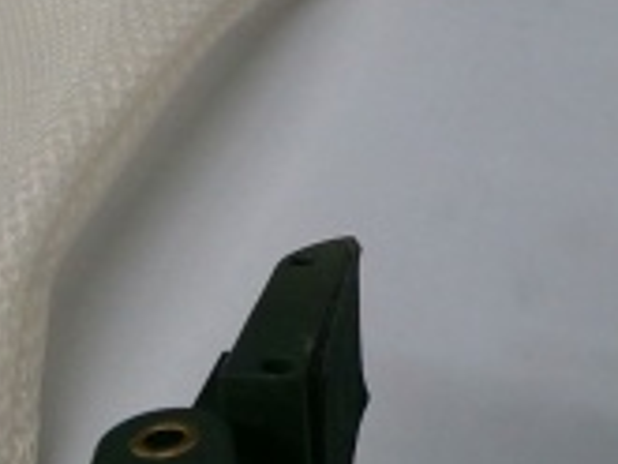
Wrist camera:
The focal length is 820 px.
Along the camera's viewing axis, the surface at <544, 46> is 9 inches out.
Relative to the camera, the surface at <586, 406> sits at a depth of 6 inches.
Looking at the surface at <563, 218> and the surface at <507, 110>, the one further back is the surface at <507, 110>.
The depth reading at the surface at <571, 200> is 7 inches.
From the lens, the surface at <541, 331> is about 7 inches away.
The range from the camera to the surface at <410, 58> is 10 inches.
